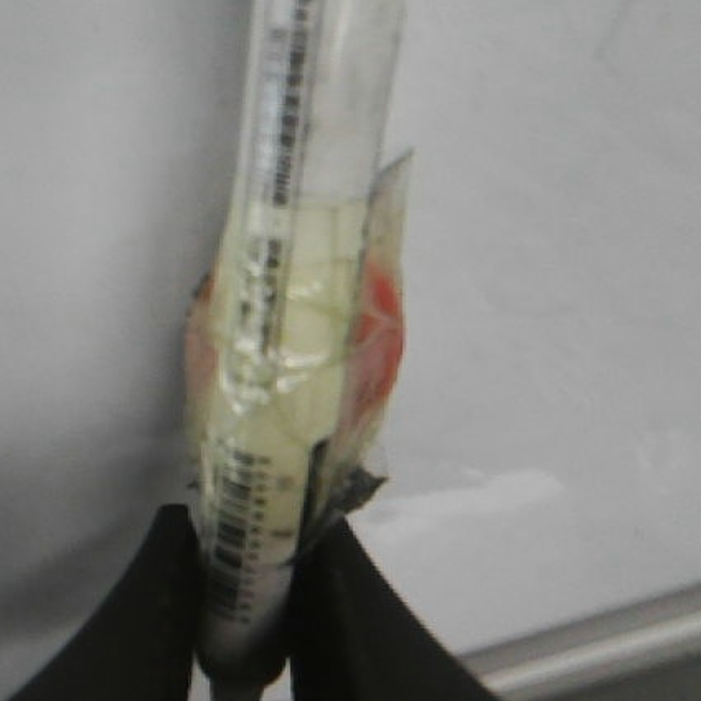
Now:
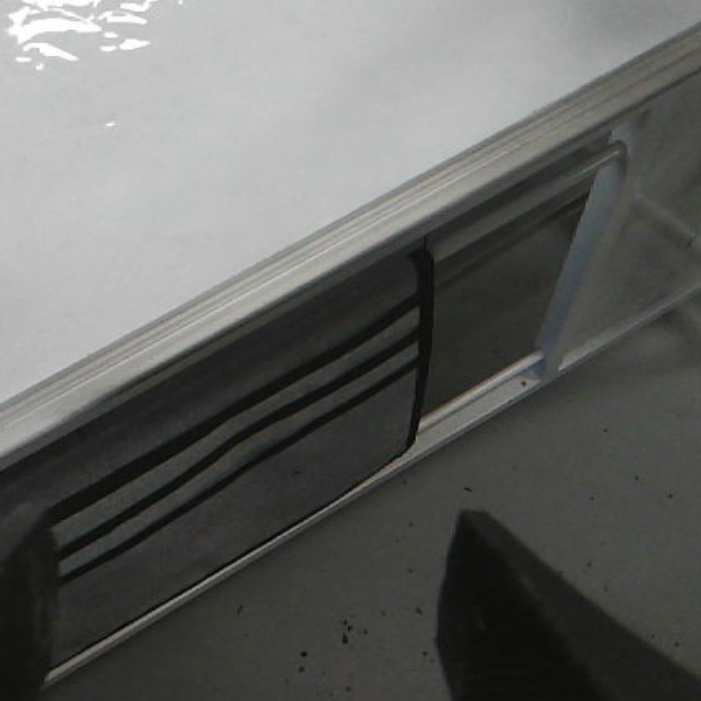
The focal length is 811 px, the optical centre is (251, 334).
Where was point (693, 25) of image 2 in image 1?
out of view
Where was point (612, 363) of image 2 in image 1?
out of view
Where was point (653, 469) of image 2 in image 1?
out of view
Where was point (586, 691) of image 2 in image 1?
on the gripper
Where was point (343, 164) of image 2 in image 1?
out of view
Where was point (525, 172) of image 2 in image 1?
out of view
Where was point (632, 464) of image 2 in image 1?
out of view
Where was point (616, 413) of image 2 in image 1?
out of view
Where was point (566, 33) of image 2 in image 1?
out of view
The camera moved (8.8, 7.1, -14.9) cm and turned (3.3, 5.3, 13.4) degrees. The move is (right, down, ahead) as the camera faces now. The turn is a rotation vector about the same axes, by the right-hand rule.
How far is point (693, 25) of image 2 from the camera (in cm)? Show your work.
Same point in image 1: out of view, so can't triangulate
Depth ≈ 35.6 cm
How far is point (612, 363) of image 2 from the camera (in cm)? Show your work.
Same point in image 1: out of view, so can't triangulate
Depth ≈ 118.8 cm
